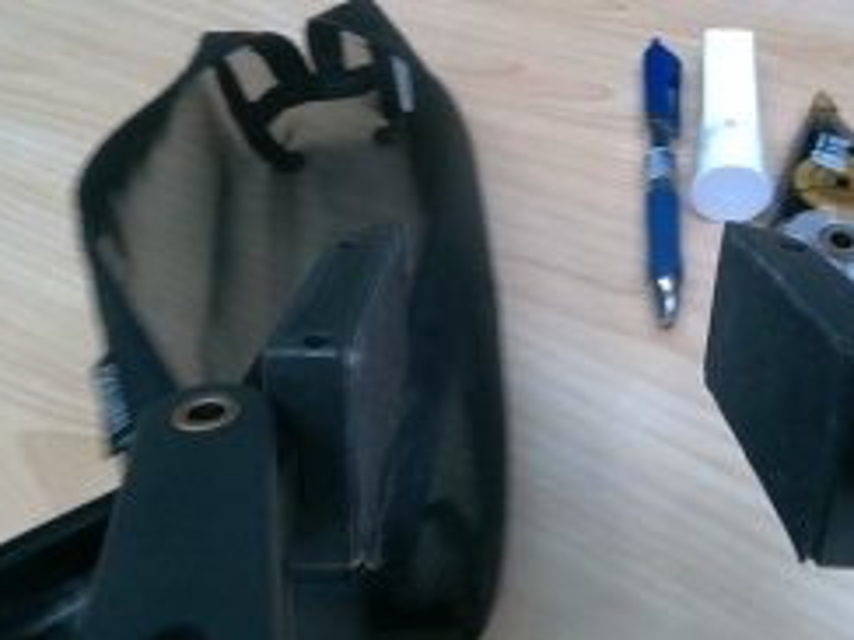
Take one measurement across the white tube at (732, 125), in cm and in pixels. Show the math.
Actual size: about 2.1 cm
Edges: (698, 125), (761, 125)
Apparent size = 761 - 698 = 63 px
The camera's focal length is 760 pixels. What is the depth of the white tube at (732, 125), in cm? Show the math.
Depth = focal length * actual size / apparent size = 760 * 2.1 / 63 = 25.3 cm
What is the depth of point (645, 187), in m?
0.268
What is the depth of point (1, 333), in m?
0.259
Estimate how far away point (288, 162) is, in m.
0.295
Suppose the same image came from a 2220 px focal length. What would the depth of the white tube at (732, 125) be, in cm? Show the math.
Depth = focal length * actual size / apparent size = 2220 * 2.1 / 63 = 74.0 cm
